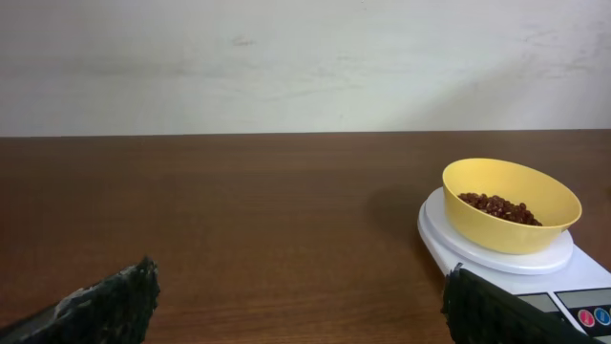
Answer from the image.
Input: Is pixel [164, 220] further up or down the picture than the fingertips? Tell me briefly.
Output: In the picture, pixel [164, 220] appears further up.
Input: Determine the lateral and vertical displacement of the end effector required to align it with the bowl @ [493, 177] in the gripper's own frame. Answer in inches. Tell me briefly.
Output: Move the gripper 8.6 in right and 3.6 in down.
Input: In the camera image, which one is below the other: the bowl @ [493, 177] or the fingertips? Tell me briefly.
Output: The fingertips appear below the bowl @ [493, 177] in the camera image.
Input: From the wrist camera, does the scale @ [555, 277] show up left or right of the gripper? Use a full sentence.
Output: Relative to my fingers, the scale @ [555, 277] is on my right.
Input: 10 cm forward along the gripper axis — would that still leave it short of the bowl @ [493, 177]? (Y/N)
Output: Y
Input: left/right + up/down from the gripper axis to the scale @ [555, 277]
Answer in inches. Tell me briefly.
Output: Move the gripper 9.3 in right and 5.6 in down.
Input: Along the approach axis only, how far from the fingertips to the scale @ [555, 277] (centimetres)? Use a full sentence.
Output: Counting only the direction the gripper points, the scale @ [555, 277] is ahead of the jaw tips by 14.5 cm.
